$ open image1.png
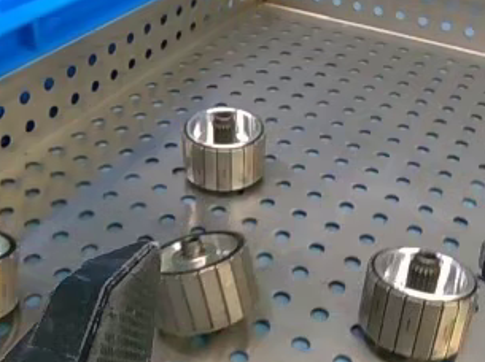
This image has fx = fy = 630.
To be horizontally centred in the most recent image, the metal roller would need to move left.
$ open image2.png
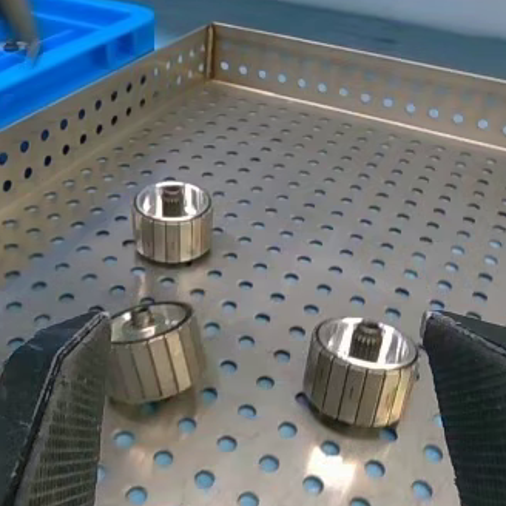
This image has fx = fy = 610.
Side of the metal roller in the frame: right.
